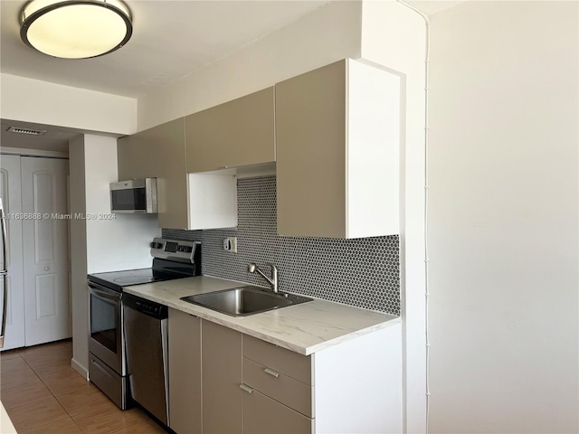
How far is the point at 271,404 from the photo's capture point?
1744 mm

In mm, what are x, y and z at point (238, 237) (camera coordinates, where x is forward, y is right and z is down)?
(2926, -368, 147)

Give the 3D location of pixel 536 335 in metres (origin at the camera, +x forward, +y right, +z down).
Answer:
(1.71, 1.04, 0.50)

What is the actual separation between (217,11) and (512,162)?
151cm

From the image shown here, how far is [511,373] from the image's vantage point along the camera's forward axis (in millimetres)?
1798

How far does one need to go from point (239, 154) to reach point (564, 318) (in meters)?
1.69

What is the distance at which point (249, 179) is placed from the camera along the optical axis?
281 centimetres

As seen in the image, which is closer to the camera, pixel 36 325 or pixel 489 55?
pixel 489 55

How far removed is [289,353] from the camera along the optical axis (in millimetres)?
1654

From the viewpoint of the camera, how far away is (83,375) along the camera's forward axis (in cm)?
345

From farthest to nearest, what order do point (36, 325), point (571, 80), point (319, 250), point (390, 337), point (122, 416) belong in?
point (36, 325) > point (122, 416) > point (319, 250) > point (390, 337) > point (571, 80)

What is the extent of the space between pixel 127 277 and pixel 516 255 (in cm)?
271

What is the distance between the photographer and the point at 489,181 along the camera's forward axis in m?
1.84

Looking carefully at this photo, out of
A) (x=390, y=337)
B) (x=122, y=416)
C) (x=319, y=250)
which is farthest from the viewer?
(x=122, y=416)

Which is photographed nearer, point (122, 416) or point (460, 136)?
point (460, 136)

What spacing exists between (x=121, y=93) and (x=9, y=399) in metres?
2.48

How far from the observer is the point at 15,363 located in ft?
12.5

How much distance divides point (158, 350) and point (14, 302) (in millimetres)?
2638

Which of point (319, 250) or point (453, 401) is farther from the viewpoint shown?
point (319, 250)

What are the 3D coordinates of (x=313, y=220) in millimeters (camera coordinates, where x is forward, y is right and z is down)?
(1867, 110, 15)

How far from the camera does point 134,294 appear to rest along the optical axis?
269cm

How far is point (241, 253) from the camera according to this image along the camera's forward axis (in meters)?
2.90

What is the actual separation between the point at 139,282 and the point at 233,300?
77 cm
